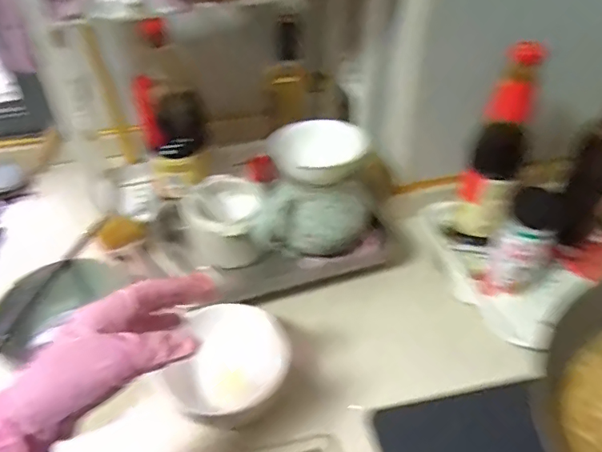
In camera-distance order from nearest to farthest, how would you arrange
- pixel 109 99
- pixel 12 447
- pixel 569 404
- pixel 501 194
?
pixel 12 447, pixel 569 404, pixel 501 194, pixel 109 99

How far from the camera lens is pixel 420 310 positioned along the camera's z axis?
0.63 metres

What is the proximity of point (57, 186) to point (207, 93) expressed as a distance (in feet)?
1.01

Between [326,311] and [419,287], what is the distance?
0.13 meters

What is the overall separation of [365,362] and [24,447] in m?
0.38

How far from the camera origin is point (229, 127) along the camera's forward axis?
2.932 ft

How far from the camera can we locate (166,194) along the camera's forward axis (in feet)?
2.55

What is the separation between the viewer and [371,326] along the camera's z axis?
0.62 metres

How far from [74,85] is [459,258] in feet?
1.97

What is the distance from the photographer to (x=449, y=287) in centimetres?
65.1

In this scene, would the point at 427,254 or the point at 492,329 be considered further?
the point at 427,254

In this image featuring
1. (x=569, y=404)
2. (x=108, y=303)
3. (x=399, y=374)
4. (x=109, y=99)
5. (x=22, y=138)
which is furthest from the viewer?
(x=22, y=138)

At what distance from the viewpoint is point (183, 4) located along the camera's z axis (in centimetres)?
55.8

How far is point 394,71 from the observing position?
68.2cm

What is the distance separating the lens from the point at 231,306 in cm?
56.0

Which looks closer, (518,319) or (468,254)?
(518,319)

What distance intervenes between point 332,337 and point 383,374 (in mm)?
72

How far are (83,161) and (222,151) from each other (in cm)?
24.7

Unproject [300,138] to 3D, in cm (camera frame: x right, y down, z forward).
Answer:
(-0.1, -11.6, 67.0)

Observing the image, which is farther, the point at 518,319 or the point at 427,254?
the point at 427,254

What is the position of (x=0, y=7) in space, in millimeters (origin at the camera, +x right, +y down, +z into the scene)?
(-317, -230, 521)

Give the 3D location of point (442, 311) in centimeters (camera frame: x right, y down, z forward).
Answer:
(17.5, 10.6, 62.7)

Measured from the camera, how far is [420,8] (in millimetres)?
599
